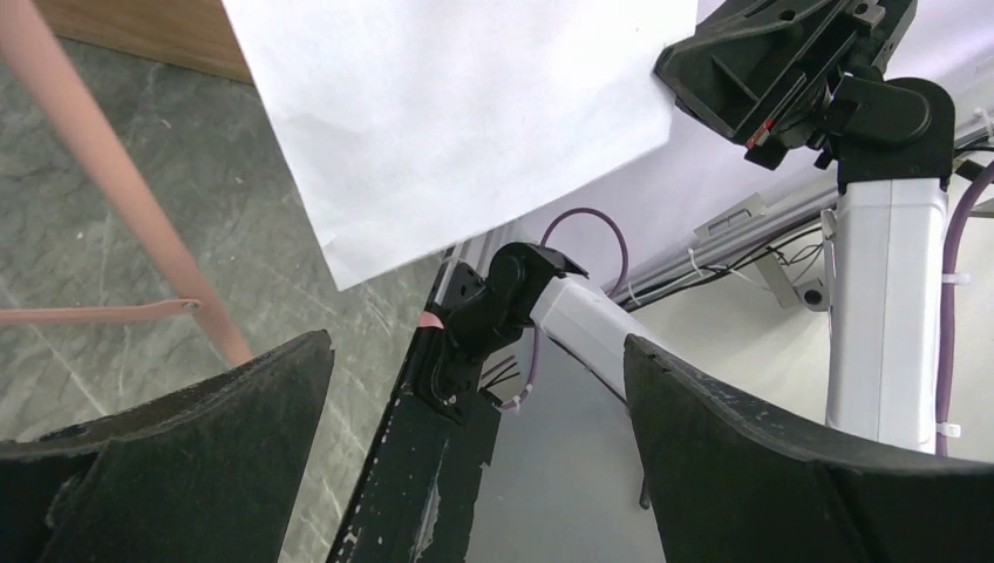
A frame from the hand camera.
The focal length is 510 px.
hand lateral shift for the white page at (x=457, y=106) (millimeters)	12 to the left
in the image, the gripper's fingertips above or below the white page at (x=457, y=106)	below
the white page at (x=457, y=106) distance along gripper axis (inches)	5
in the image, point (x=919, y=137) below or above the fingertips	above
